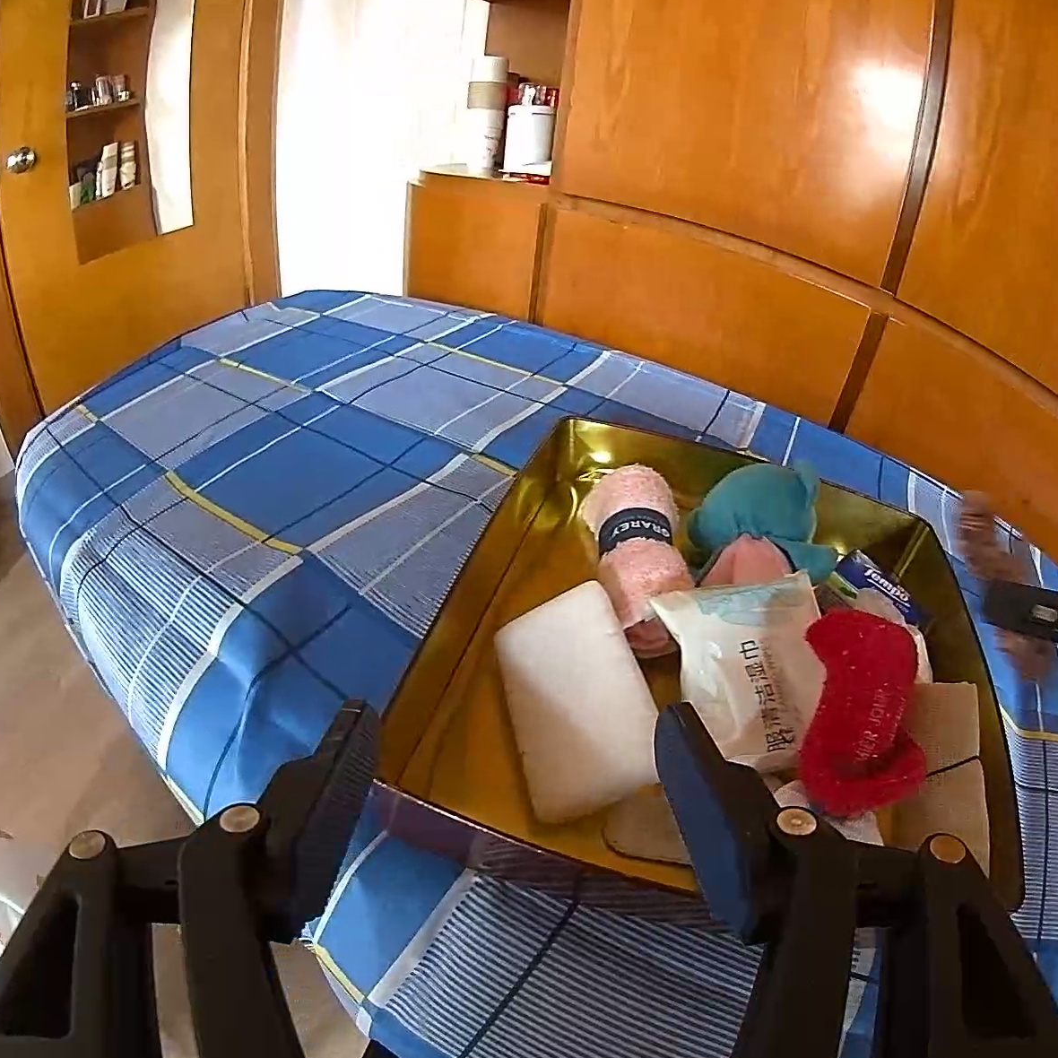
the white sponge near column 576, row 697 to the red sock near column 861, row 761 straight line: 11cm.
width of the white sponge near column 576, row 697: 6cm.
